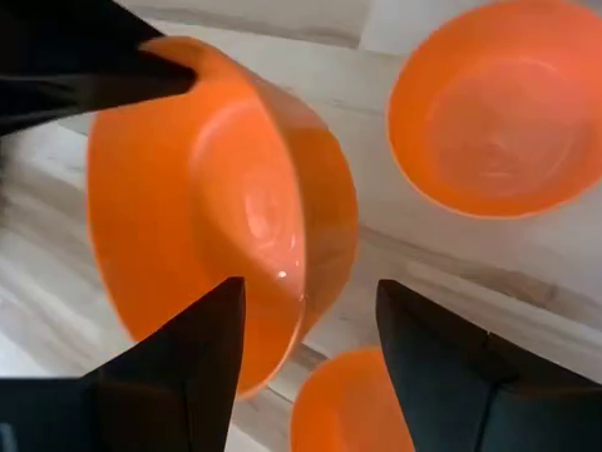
Relative to the gripper, is the orange mini bowl seen at x=517, y=99 on the left?
[A] No
[B] Yes
-> [A]
How far is it, along the gripper's heading, from the fingertips to the orange mini bowl seen at x=517, y=99?
[A] 16.8 centimeters
[B] 35.5 centimeters
-> [A]
In the camera's picture, would you move the gripper up or down to point at the orange mini bowl seen at x=517, y=99?
[A] up
[B] down
-> [A]
